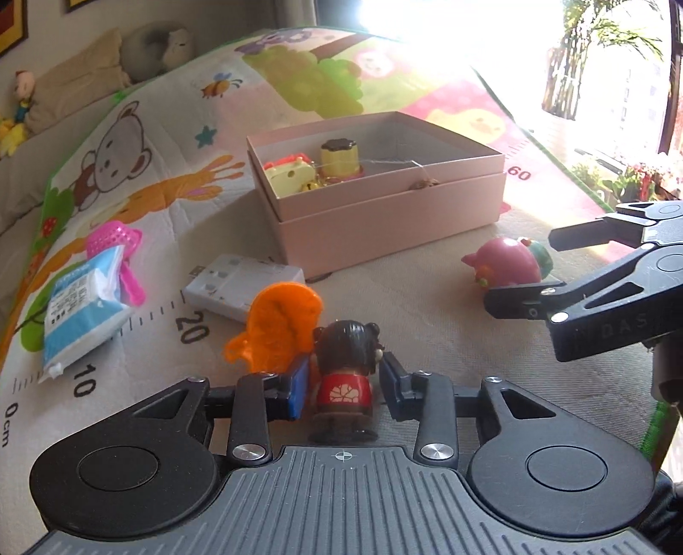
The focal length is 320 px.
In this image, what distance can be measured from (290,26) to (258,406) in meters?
0.98

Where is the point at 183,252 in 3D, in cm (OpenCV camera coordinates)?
(-15.2, -2.8, 27.8)

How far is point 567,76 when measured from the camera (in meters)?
1.13

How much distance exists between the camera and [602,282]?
4.13 inches

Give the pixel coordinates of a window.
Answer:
[618, 64]

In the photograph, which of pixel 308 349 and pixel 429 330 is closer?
pixel 308 349

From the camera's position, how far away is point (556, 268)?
0.721 ft

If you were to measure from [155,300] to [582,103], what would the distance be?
79.94 inches

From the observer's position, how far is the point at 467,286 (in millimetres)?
214

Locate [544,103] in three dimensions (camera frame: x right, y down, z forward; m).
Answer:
(1.157, -1.022, 1.350)

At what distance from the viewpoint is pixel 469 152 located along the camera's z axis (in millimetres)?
271

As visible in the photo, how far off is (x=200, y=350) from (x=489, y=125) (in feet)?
1.59

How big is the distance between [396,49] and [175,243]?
0.54 meters

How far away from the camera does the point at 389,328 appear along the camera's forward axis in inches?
7.61

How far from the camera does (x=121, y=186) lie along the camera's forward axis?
508 millimetres

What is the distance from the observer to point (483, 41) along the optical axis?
5.184ft

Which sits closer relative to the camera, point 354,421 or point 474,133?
point 354,421

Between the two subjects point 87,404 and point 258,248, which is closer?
point 87,404
